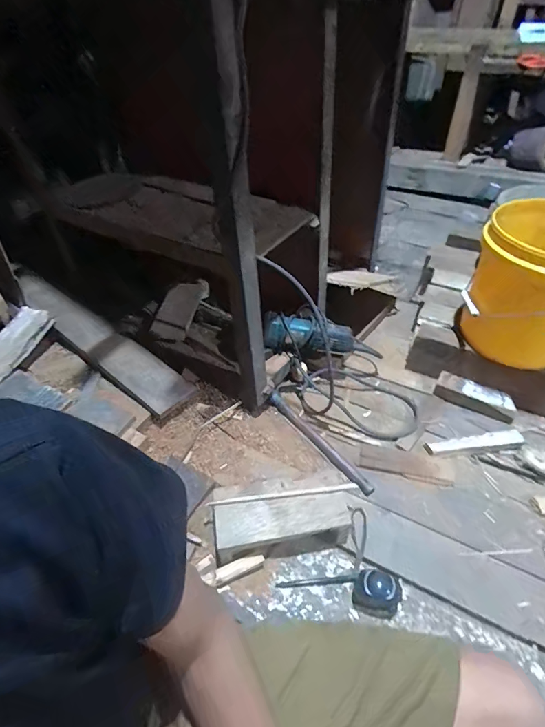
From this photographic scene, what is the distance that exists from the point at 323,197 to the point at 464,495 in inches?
25.06

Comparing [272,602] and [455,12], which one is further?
[455,12]

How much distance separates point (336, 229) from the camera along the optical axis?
1257mm

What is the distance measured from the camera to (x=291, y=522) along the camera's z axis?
656mm

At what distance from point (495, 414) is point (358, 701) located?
67.3cm

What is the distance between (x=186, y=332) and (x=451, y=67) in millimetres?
1846

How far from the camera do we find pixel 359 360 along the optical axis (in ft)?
3.327

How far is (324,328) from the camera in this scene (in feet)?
2.940

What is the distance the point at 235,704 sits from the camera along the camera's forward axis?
0.353 m

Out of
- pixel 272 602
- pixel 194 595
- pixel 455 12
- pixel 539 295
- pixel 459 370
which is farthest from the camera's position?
pixel 455 12

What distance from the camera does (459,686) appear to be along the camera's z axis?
0.405 metres

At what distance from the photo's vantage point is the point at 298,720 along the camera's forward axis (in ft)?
1.310

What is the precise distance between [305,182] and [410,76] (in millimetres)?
1737

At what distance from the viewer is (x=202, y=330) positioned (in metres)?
1.028

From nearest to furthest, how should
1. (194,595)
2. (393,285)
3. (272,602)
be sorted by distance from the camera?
(194,595) < (272,602) < (393,285)

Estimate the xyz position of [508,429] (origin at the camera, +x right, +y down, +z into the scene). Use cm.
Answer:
(50.8, 14.3, 85.6)

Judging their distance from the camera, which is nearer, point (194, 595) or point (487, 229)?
point (194, 595)

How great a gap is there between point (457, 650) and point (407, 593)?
22.7cm

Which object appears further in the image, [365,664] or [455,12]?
[455,12]

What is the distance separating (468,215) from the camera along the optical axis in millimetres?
1557

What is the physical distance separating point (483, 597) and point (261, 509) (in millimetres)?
386

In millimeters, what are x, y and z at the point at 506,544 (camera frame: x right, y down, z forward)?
(411, 318, 696)

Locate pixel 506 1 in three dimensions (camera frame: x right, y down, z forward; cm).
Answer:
(100.3, -154.8, 169.9)
